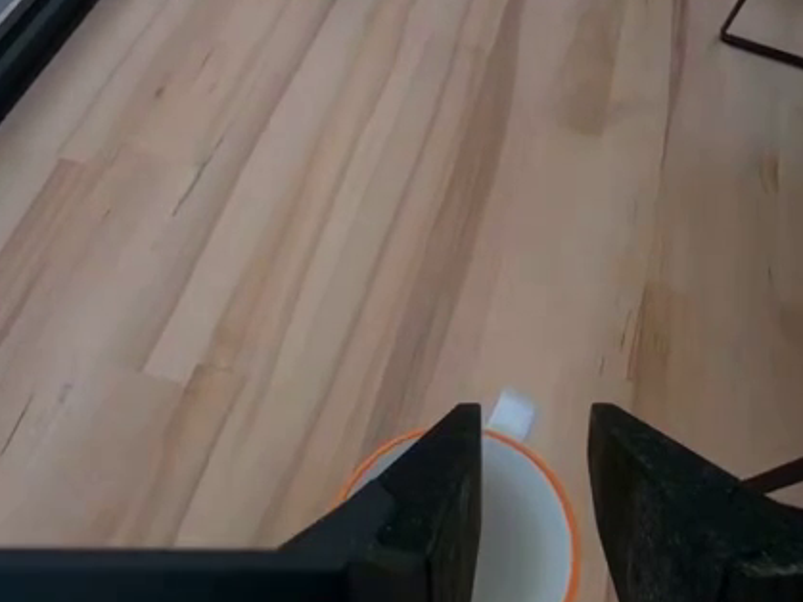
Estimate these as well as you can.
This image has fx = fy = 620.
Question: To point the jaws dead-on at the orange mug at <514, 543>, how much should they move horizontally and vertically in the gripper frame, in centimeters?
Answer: 0.2 centimeters to the left, 8.9 centimeters down.

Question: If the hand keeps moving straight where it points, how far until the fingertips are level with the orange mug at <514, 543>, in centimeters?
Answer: 8.3 centimeters.

